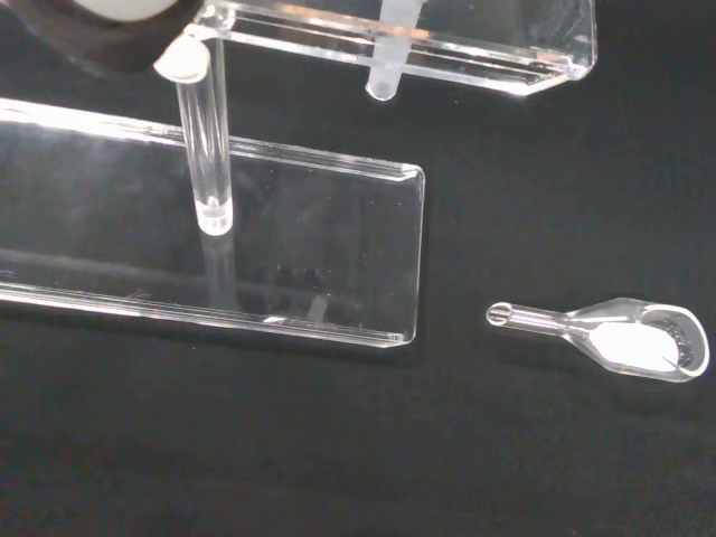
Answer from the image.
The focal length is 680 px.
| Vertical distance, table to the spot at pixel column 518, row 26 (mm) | 183 |
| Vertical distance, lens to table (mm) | 301 |
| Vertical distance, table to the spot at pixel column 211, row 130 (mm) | 91 |
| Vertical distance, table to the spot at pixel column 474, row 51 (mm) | 182 |
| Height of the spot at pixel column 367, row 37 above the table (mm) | 180 |
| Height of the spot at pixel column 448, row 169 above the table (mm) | 0 |
